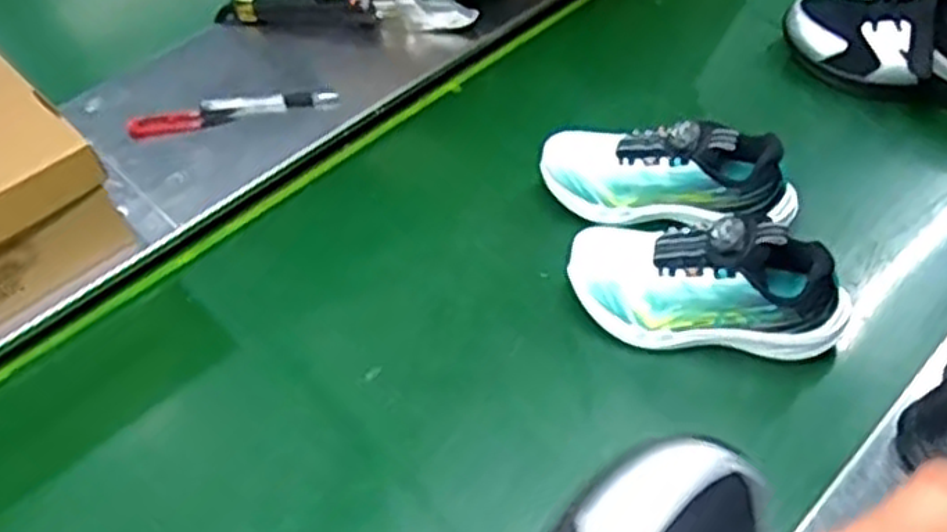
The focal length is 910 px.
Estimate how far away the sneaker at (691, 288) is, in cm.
74.5
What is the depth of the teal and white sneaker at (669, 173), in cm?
83.3
